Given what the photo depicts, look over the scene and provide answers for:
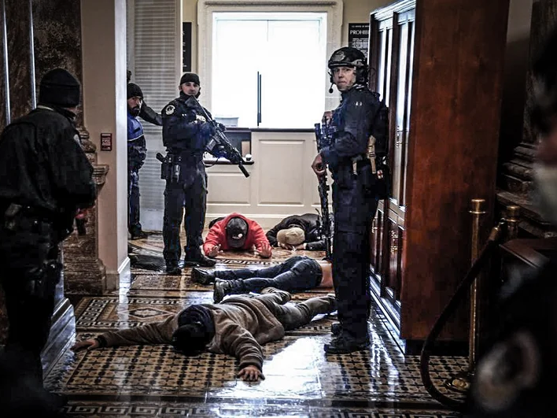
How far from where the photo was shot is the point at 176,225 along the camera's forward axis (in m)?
6.23

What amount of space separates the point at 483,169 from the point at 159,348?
2113 millimetres

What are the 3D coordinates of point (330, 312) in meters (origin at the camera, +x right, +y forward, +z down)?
(0.36, 5.06, 0.70)

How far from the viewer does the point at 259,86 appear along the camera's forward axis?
28.4ft

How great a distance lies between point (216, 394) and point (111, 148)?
243 centimetres

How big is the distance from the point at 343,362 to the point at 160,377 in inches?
40.5

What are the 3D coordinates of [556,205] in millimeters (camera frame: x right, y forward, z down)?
(456, 1219, -6)

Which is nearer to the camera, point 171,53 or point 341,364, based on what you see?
point 341,364

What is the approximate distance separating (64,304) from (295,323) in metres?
1.43

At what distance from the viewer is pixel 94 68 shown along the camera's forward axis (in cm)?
535

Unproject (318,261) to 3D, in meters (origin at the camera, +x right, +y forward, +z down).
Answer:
(0.32, 5.98, 0.42)

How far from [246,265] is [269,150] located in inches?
85.4

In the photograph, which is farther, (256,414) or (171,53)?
(171,53)

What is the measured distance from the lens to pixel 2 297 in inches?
149

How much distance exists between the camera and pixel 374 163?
13.6 ft

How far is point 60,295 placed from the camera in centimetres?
443

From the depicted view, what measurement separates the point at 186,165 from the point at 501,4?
3.10m

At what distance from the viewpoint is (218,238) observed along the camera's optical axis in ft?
22.9

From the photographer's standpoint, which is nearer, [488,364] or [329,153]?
[488,364]

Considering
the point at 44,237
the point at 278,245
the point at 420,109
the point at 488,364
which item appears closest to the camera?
the point at 488,364

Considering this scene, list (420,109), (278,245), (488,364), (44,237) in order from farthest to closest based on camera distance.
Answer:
(278,245), (420,109), (44,237), (488,364)

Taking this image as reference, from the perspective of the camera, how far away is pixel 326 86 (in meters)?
8.55

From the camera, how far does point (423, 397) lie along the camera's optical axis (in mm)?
3698
